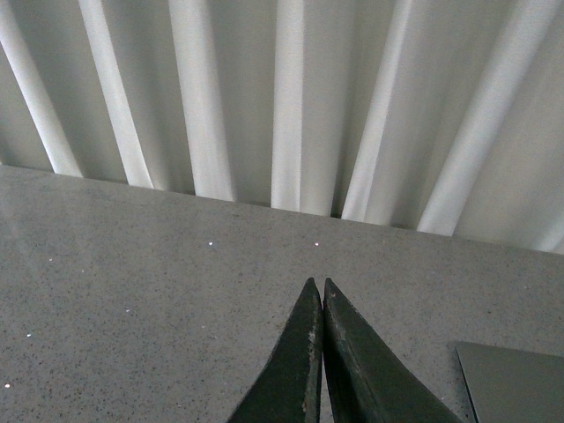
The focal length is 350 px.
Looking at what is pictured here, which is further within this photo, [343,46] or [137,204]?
[137,204]

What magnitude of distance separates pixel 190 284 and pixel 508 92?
466mm

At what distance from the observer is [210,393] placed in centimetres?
34.5

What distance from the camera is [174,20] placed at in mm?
471

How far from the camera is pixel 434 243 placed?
22.38 inches

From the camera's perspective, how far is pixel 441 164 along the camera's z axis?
0.54 m

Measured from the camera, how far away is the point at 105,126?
0.63 metres

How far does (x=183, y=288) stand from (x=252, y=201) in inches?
9.66

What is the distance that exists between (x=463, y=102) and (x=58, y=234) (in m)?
0.63

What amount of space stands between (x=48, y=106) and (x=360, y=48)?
524 mm

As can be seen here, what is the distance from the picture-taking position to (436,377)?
37.3 cm

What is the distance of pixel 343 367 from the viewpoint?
7.1 cm

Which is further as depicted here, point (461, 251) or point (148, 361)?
point (461, 251)

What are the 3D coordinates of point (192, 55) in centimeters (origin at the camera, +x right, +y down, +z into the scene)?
(-12.5, -22.5, 48.9)

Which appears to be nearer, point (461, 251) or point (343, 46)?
point (343, 46)

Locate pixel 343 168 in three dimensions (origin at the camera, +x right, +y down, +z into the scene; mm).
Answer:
(105, -82, 602)

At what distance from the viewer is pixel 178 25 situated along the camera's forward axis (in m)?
0.47
